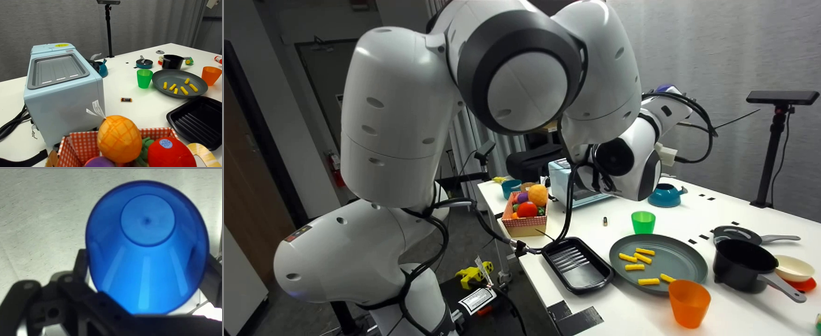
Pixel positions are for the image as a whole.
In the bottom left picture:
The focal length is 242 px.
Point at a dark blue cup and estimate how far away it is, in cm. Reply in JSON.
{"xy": [147, 251], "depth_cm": 16.2}
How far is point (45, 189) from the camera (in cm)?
107.0
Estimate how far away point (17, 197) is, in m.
1.023
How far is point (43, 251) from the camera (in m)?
1.211
